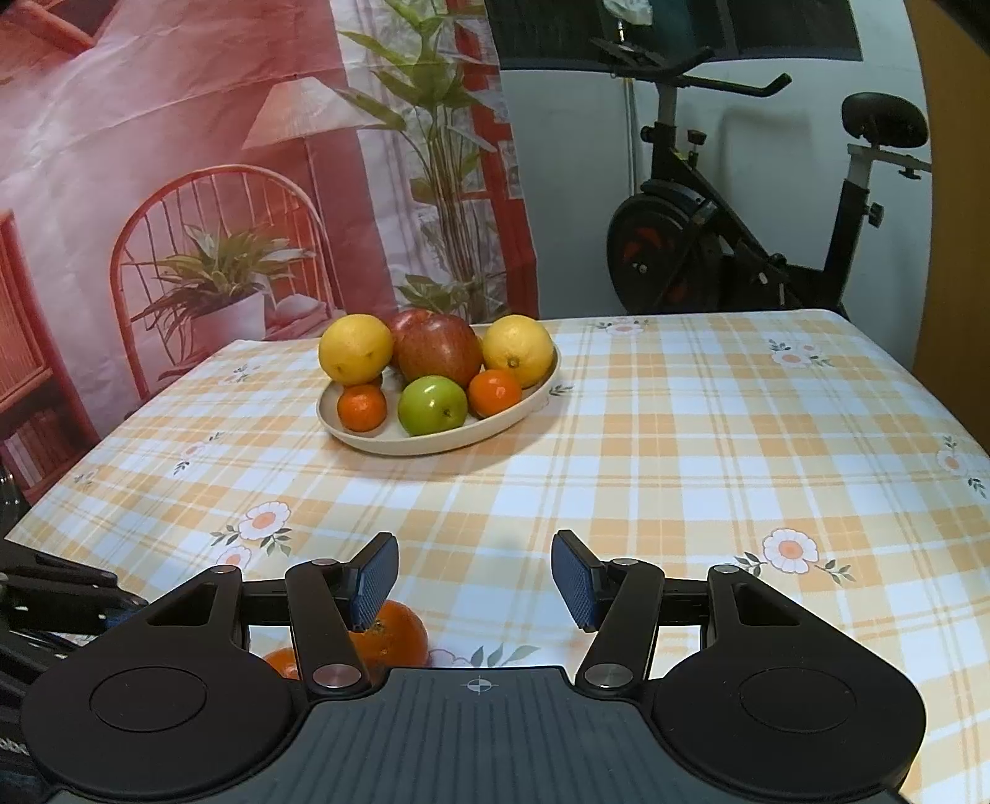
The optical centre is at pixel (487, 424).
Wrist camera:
- Using the camera axes x right, y up, z backward, what are the x, y, z coordinates of the yellow lemon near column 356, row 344 in centimetres?
= -8.7, 6.5, -33.3
- What is the position of the green apple in centimetres, measured from the camera along the axes x right, y up, z backward?
= -2.7, 1.9, -29.6
- quick one: x, y, z of the tangerine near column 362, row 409 from the camera in centimetres? axes x right, y up, z backward.
= -8.2, 1.8, -34.0
